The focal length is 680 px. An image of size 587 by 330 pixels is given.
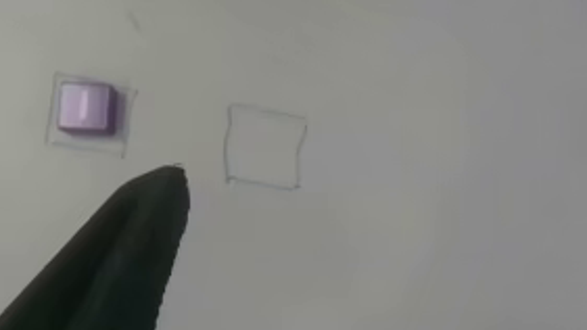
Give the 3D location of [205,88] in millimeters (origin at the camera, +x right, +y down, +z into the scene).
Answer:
(-54, -48, 452)

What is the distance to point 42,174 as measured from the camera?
17.58 inches

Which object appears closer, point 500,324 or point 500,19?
point 500,324

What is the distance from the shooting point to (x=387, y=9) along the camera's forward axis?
457 mm

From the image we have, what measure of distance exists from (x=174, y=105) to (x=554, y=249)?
0.265 meters

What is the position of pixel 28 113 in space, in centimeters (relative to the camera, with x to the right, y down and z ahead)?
(-16.3, -3.1, 45.2)

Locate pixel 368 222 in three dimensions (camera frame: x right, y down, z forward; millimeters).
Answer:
(50, 37, 437)

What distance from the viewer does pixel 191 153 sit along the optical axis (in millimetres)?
447

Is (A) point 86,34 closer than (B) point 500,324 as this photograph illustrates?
No

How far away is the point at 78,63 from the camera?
45.6cm

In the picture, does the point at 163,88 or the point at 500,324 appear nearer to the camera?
the point at 500,324

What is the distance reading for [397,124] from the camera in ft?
1.464

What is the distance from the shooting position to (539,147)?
44.1 centimetres

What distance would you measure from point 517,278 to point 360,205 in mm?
114

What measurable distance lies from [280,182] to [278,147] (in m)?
0.023

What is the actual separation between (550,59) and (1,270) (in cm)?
37.9

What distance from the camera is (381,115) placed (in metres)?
0.447

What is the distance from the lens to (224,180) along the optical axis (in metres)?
0.444

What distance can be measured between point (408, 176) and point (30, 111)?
0.792 feet

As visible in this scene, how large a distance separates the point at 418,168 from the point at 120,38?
0.208 metres

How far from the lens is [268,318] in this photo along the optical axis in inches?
16.95
